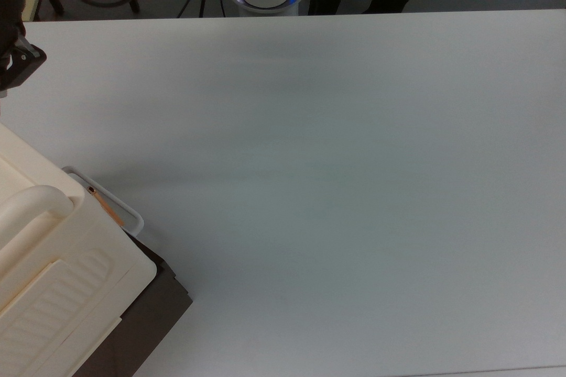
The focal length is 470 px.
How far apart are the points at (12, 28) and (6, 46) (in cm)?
2.2
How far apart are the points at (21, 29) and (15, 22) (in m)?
0.01
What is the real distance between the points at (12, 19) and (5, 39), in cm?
2.2
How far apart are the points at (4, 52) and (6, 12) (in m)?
0.04
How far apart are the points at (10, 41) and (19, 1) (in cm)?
4.2
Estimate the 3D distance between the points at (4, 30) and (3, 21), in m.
0.008
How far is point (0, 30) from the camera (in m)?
0.48
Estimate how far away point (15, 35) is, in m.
0.49
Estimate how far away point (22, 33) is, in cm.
49.9
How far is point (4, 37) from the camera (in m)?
0.49
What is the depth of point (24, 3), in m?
0.50
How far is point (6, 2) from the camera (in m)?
0.47
